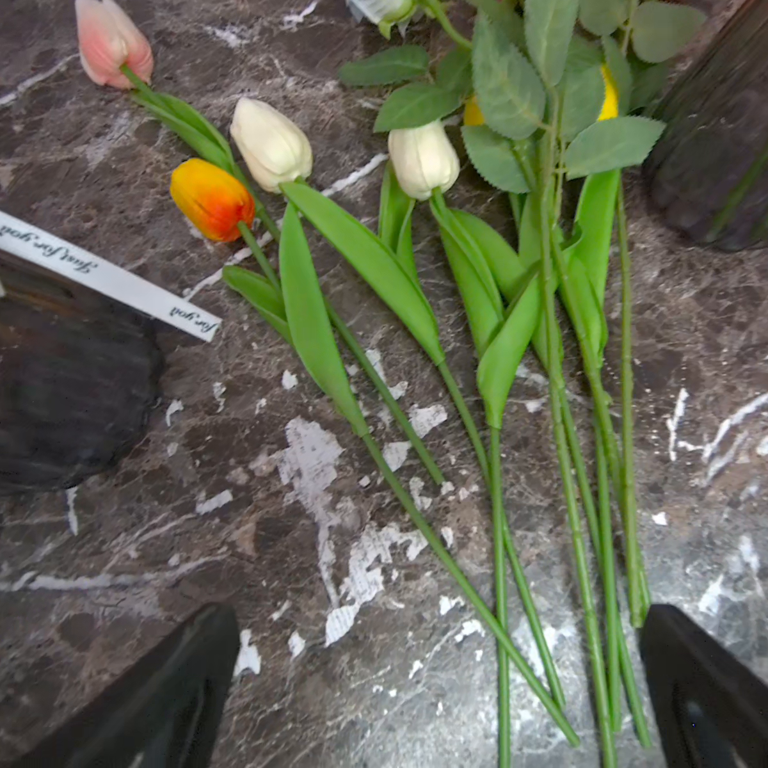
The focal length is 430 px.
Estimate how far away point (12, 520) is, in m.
0.21
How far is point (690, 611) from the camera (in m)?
0.21
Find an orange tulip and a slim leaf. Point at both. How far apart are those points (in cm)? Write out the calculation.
Orange tulip: pixel (210, 196), depth ≈ 22.1 cm
Slim leaf: pixel (616, 142), depth ≈ 22.8 cm
Offset in the image plane ≈ 21.3 cm
Depth offset = 22.8 − 22.1 = 0.7 cm
Total distance = √(offset in the image plane² + depth offset²) = √(21.3² + 0.7²) = 21.3 cm
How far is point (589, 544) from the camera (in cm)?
22.1
